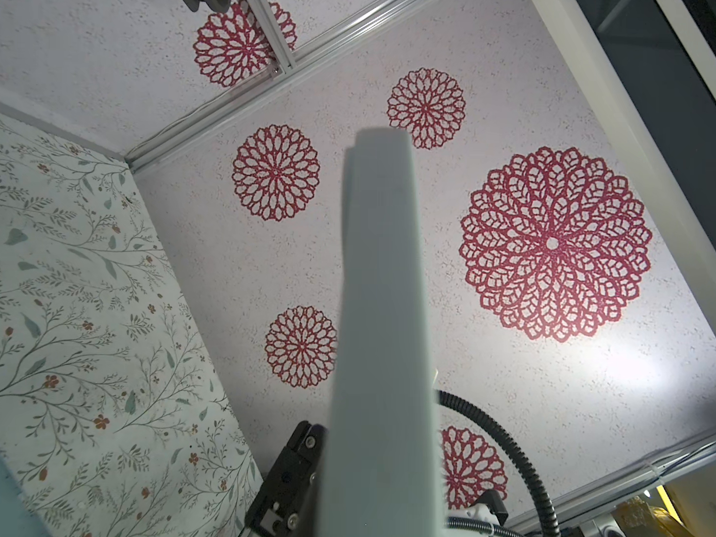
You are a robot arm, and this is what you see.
Prompt: What's the depth to the spot at column 43, row 248? Answer in inches. Answer in a sentence.
Response: The z-distance from the camera to the spot at column 43, row 248 is 18.2 inches.

Prompt: Roughly how far is the spot at column 36, row 205 from the spot at column 295, row 154 in the actual scene? Answer in inches. Answer in a sentence.
Response: The distance separating the spot at column 36, row 205 and the spot at column 295, row 154 is roughly 17.6 inches.

Prompt: Tell me the distance from the viewpoint to the spot at column 298, row 249. Answer in inches. Answer in a sentence.
Response: In this image, the depth of the spot at column 298, row 249 is roughly 29.5 inches.

Prompt: Which is further into the scene, the spot at column 36, row 205 or the spot at column 274, row 90? Answer in a sentence.
Response: Between the spot at column 274, row 90 and the spot at column 36, row 205, the one that lies farther from the camera is the spot at column 274, row 90.

